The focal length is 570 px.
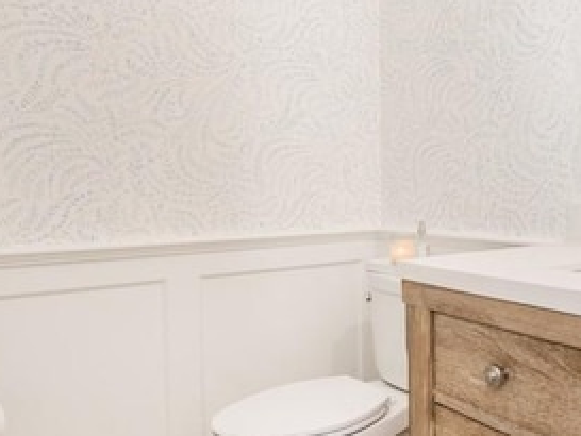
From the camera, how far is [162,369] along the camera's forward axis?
182 centimetres

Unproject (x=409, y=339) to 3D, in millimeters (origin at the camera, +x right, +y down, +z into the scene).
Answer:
(223, 221, 1039)

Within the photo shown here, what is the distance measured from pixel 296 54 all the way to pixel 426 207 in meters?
0.67

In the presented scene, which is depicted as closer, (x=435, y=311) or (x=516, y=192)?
(x=435, y=311)

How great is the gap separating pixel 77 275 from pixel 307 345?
726 millimetres

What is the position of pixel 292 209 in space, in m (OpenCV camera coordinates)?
(0.03, -0.03, 1.97)

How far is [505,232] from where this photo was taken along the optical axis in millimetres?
1540

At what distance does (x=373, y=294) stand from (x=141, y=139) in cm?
79

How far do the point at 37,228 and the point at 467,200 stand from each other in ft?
3.81

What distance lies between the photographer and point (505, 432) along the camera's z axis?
2.79 feet

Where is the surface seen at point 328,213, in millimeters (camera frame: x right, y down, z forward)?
(150, -17, 2024)

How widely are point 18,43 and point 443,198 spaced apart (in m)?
1.22

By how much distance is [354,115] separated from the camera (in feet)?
6.65

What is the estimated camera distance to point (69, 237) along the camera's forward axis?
1.72m

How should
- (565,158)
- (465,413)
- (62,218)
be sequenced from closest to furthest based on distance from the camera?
1. (465,413)
2. (565,158)
3. (62,218)

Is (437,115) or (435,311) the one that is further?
(437,115)

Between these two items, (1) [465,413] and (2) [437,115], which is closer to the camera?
(1) [465,413]

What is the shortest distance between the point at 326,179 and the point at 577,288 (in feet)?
4.40

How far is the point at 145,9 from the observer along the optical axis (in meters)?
1.74

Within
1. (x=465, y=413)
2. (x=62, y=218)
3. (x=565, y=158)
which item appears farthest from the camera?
(x=62, y=218)

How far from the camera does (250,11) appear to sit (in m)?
1.86

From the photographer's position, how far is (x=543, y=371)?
0.78 m

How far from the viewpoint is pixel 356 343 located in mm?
2072
